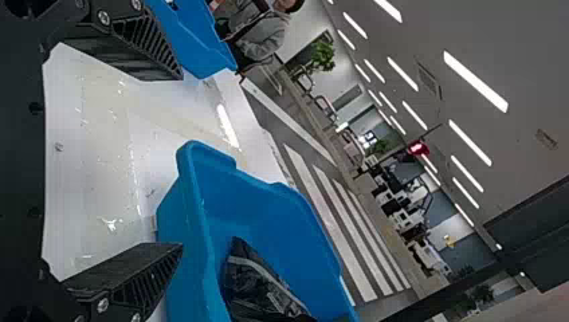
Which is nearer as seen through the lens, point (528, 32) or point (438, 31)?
point (528, 32)

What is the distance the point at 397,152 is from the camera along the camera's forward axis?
776.1 centimetres

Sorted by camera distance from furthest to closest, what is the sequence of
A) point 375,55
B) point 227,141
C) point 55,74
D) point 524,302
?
point 375,55 → point 524,302 → point 227,141 → point 55,74

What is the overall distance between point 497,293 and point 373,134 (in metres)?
8.006

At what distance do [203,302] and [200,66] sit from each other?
18.92 inches

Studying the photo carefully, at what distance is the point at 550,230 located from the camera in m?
1.249

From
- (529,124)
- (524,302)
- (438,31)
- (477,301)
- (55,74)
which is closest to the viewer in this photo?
(55,74)

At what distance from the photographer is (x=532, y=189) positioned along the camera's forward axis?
4.806 meters

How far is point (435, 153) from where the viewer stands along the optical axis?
320.78 inches

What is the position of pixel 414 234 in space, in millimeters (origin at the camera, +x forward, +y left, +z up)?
(9026, -3882, -2318)

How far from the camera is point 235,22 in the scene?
2.462m

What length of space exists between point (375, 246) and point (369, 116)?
3662 millimetres

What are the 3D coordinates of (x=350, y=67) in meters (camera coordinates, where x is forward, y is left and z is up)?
(7.426, -1.577, 2.349)

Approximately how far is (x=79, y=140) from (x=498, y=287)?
13.585 metres

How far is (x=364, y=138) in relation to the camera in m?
7.767

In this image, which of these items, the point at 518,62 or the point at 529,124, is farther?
the point at 529,124

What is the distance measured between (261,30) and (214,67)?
2.052 m

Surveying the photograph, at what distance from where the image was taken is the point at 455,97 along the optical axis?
5137 mm

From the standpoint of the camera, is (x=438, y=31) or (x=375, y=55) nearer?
(x=438, y=31)

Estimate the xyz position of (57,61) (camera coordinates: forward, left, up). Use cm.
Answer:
(28.9, 23.2, 9.9)

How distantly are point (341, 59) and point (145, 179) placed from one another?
7667mm

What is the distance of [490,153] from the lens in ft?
17.556

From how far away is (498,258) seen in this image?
1.279 metres
